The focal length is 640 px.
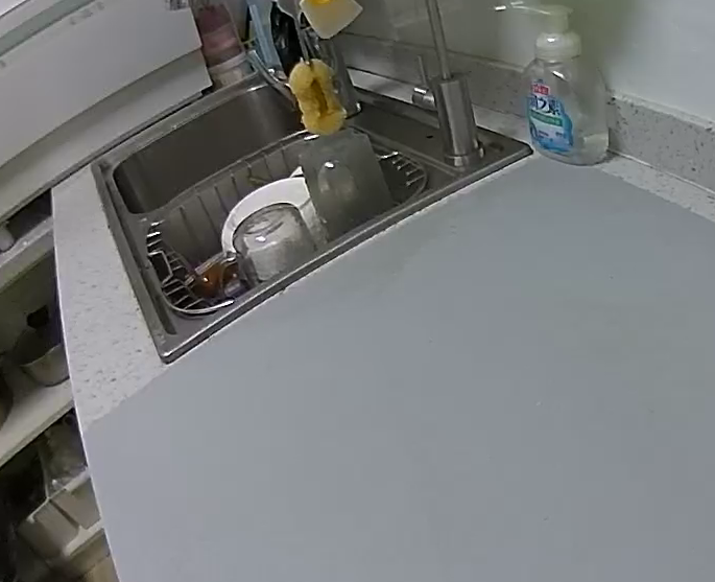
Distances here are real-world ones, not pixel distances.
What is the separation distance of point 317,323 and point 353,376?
0.248 feet

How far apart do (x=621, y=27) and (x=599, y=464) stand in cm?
39.5

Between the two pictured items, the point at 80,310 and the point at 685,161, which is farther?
the point at 80,310

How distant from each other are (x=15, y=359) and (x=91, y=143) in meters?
0.56

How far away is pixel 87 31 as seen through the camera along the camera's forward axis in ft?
3.33

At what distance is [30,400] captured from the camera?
1.39m

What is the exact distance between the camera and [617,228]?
0.48 m

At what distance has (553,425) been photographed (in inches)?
13.62

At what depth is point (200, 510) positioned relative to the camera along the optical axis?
38.6 cm

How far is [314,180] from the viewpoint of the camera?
0.64 m

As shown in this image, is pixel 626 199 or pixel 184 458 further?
pixel 626 199

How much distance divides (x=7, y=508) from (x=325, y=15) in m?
1.36

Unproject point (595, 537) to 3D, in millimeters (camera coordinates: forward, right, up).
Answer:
(282, 115, -121)

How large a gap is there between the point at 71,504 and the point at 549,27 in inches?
57.43

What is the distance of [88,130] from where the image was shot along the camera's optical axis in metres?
1.13

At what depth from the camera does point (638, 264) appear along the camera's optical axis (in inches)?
17.15

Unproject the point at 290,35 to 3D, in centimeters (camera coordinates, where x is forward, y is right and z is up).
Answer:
(104.2, -13.7, 43.8)

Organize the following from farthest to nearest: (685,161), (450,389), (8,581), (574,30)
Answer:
1. (8,581)
2. (574,30)
3. (685,161)
4. (450,389)

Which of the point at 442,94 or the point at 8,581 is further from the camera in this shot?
the point at 8,581

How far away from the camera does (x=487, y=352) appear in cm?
41.0

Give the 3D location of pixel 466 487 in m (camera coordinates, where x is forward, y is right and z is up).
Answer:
(0.333, 0.058, -0.107)

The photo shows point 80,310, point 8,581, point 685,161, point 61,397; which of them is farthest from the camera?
point 61,397

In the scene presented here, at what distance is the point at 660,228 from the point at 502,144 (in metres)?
0.22
